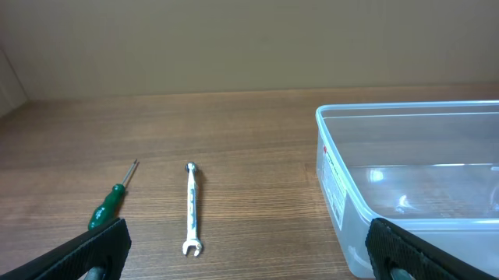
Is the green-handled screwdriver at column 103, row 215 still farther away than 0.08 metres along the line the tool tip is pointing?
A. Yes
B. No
A
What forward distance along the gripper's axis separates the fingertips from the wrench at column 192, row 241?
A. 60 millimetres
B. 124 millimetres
B
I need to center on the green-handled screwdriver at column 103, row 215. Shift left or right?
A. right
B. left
B
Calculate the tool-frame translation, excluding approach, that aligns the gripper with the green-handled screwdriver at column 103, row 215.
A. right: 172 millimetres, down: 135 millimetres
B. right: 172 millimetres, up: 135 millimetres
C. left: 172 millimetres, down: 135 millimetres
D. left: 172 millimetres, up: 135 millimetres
C
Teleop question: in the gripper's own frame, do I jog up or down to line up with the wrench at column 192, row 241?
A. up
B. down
B
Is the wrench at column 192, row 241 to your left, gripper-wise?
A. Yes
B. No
A
